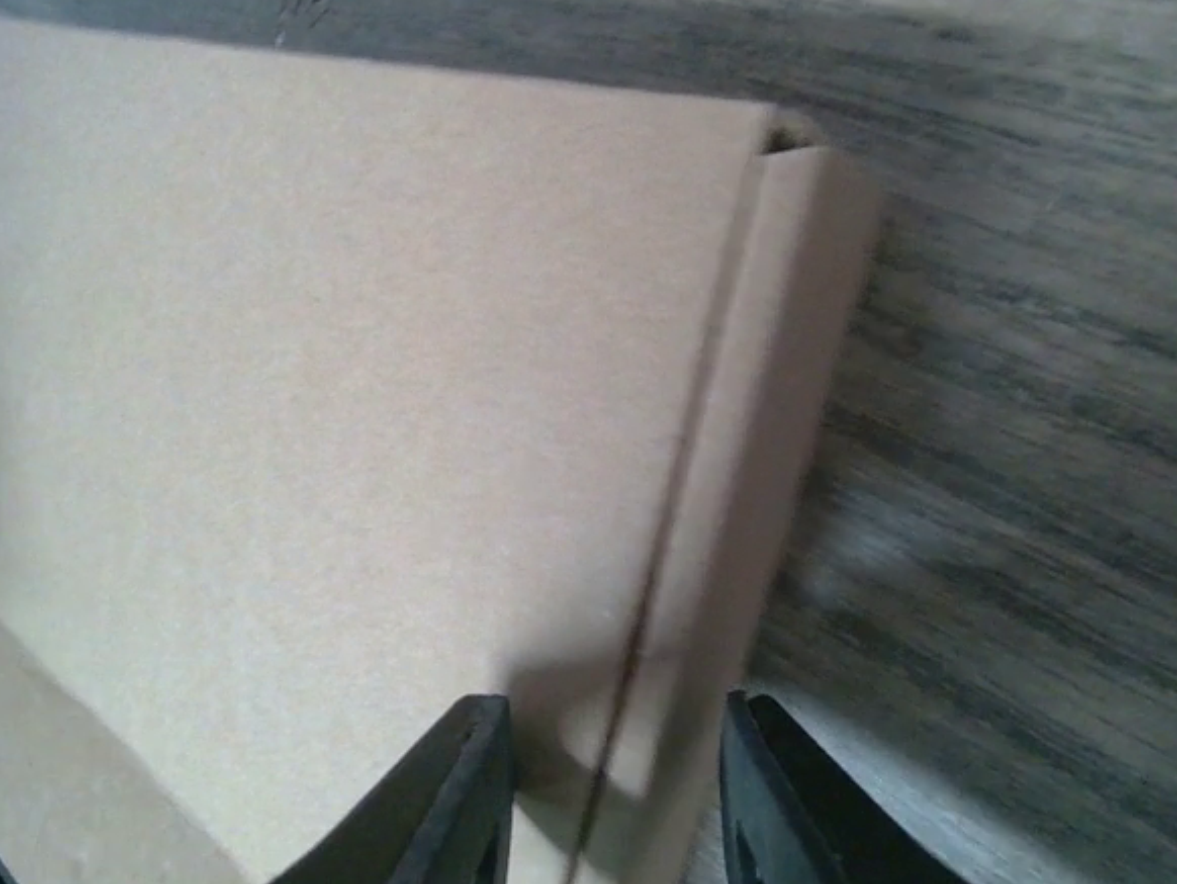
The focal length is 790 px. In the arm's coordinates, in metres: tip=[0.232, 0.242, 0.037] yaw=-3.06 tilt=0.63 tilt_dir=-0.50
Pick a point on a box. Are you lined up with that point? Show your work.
Box: pixel (393, 389)
Where the gripper would land if lowered vertically: (615, 740)
Offset right in the image ≈ -0.039 m
Offset up in the image ≈ 0.042 m
Image right, in the arm's axes = (cos(yaw), sin(yaw)) = (cos(-3.06), sin(-3.06)) = (-0.997, -0.082)
Image up, in the arm's axes = (-sin(yaw), cos(yaw)) = (0.082, -0.997)
Move = offset right * image right + offset up * image up = -0.039 * (-0.997, -0.082) + 0.042 * (0.082, -0.997) = (0.042, -0.039) m
New position = tip + move = (0.232, 0.242) + (0.042, -0.039) = (0.274, 0.203) m
Distance to move = sqrt(0.042^2 + (-0.039)^2) = 0.057 m
Lined up (within 0.02 m)? 0.057 >= 0.02, so no
